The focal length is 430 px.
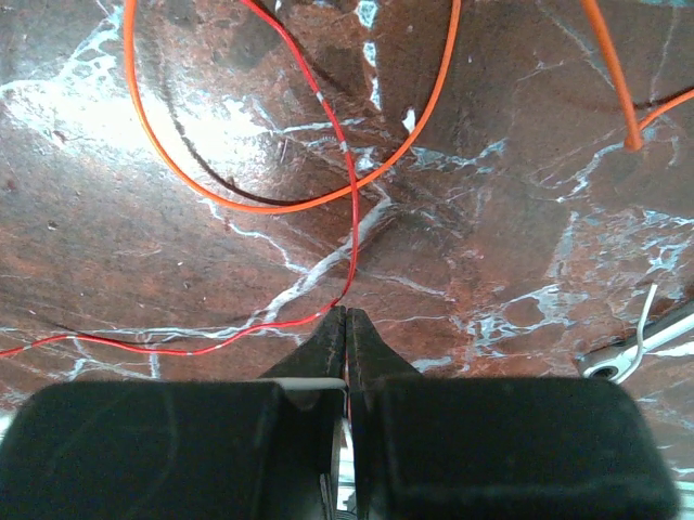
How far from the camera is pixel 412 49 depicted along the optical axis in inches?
4.31

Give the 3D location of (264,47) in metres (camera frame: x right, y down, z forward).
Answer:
(-0.022, -0.055, 0.107)

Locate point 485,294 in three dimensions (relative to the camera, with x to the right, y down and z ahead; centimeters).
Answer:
(5.4, 1.2, 16.9)

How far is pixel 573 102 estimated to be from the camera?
12.1 centimetres

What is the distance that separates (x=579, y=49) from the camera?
111mm

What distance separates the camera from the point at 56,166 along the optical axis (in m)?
0.125

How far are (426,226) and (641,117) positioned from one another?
0.071 m

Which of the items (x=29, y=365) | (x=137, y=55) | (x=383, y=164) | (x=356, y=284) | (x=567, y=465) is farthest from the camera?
(x=29, y=365)

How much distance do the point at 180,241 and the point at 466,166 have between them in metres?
0.098

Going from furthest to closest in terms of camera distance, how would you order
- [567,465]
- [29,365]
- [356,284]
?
[29,365], [356,284], [567,465]

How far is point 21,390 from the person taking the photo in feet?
0.644

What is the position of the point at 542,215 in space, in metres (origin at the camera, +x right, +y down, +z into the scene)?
(0.066, -0.017, 0.146)

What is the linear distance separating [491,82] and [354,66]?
0.038 metres

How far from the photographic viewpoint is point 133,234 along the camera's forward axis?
0.143 m

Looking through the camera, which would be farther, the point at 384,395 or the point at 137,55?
the point at 137,55

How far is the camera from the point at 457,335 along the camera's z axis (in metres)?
0.185

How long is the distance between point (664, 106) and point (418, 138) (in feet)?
0.233

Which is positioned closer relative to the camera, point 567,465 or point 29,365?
point 567,465

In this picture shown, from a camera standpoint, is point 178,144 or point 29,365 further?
point 29,365

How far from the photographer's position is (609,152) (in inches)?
5.17

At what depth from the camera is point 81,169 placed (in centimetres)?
12.6

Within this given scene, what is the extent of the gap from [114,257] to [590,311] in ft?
0.618

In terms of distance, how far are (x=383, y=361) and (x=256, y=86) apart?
7.9 centimetres
